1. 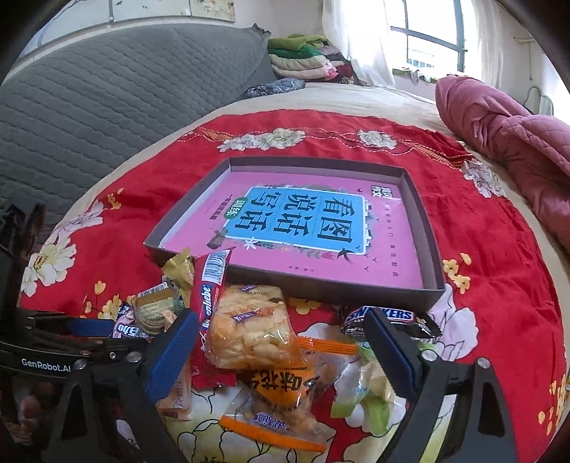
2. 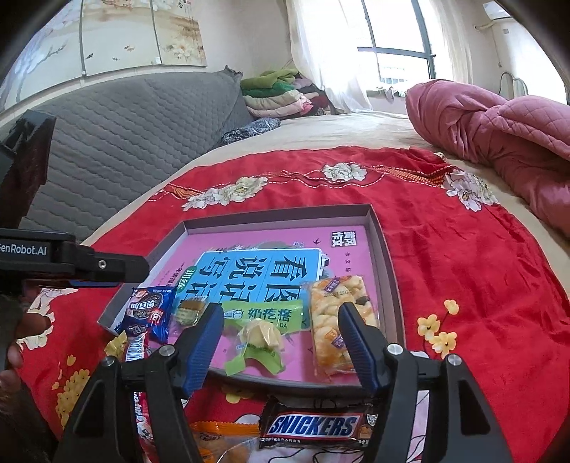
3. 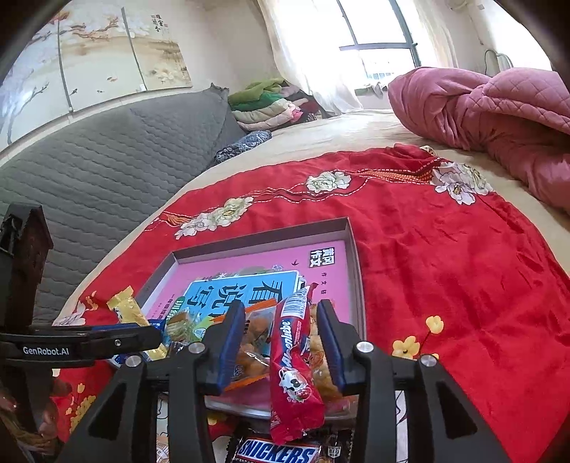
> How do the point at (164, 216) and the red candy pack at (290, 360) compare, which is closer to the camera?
the red candy pack at (290, 360)
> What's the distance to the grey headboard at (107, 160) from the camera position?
about 61.4 centimeters
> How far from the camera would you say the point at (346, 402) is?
about 10.4 centimeters
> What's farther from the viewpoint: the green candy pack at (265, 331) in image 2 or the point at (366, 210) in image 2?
the point at (366, 210) in image 2
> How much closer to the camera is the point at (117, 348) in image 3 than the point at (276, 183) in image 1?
22.1 centimeters
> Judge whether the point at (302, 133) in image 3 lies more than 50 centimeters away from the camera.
yes
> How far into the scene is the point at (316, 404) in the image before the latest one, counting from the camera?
about 12.1 centimeters
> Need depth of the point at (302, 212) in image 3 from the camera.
about 35.5 centimeters
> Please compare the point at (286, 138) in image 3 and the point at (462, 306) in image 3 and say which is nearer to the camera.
the point at (462, 306) in image 3
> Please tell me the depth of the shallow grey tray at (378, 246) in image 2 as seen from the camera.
about 22.0 centimeters
